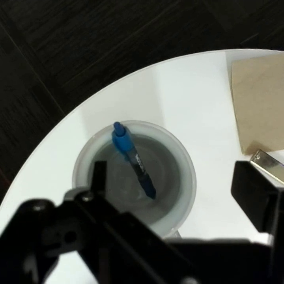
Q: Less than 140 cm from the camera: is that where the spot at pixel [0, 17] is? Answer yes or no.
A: yes
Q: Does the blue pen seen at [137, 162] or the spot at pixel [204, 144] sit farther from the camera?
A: the spot at pixel [204, 144]
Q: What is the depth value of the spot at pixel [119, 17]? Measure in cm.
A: ~104.7 cm
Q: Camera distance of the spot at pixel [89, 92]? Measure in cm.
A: ~102.6 cm
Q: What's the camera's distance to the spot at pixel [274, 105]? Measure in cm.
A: ~33.2 cm
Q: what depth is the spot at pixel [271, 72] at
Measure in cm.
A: ~33.4 cm
